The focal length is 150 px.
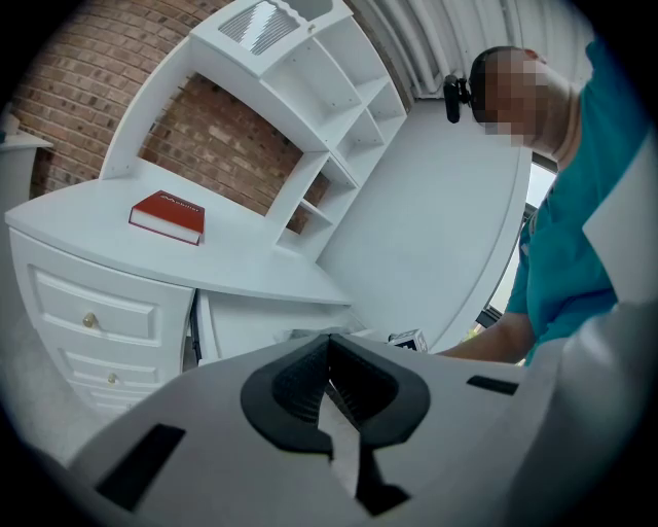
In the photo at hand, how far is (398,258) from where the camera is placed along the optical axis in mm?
941

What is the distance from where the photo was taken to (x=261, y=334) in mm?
368

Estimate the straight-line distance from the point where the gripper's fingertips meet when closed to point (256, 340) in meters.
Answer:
0.32

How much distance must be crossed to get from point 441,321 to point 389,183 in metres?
1.02

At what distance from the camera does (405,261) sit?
910mm

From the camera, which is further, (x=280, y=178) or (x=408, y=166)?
(x=408, y=166)

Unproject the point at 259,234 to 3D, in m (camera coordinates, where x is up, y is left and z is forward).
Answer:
(0.137, 0.336, 0.730)

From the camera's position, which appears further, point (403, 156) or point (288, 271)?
point (403, 156)

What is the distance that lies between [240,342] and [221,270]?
0.551 feet

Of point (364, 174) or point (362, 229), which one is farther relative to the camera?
point (362, 229)

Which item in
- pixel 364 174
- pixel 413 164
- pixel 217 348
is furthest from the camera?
pixel 413 164

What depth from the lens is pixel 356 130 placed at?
77.0 centimetres

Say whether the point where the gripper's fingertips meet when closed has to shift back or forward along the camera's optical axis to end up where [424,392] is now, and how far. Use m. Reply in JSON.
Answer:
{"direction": "back", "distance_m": 0.070}

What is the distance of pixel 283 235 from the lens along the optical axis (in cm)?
93.8

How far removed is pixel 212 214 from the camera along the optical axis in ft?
1.84

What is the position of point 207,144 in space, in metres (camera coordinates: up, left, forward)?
(0.544, 0.557, 0.509)

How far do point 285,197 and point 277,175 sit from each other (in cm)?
20.7

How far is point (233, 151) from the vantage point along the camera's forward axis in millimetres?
603

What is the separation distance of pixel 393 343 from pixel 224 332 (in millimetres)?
378

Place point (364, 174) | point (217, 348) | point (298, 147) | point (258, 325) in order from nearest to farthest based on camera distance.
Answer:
point (217, 348)
point (258, 325)
point (298, 147)
point (364, 174)

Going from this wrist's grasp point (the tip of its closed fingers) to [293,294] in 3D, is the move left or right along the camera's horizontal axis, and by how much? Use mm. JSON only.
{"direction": "left", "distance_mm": 95}

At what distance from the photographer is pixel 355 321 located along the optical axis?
63.1cm

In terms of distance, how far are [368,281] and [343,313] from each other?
1.391ft

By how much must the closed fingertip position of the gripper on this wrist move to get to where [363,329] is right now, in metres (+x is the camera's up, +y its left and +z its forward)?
(-0.226, -0.139, 0.488)

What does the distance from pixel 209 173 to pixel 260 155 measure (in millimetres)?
277

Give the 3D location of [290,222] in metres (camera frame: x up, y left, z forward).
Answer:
(0.264, 0.250, 1.018)

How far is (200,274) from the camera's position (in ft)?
0.79
